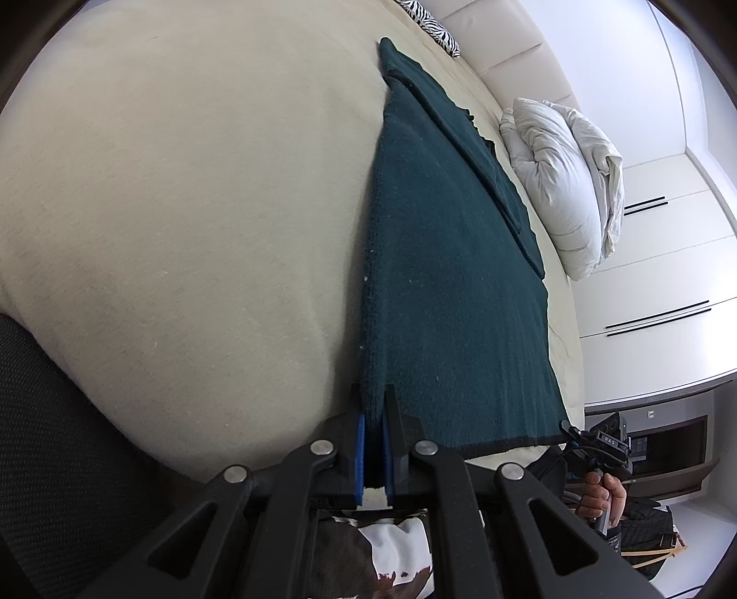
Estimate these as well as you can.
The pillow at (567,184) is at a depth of 63.1 centimeters.
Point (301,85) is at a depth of 13.1 centimeters.
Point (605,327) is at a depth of 156.8 centimeters.
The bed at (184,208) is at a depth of 7.7 centimeters.
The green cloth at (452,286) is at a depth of 21.1 centimeters.
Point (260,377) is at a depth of 8.9 centimeters.
